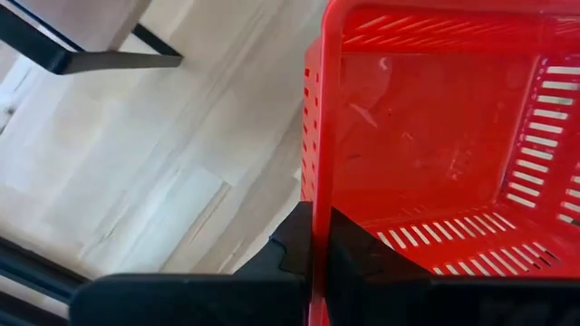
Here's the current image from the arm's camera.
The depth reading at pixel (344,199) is 17.9cm.
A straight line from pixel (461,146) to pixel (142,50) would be 28.0cm long.
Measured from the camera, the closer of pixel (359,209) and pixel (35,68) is pixel (359,209).
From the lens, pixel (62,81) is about 26.8cm away.
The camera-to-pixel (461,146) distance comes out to 18.6cm.
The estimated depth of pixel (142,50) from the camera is 27.3cm.
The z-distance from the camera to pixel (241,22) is 28.2cm.
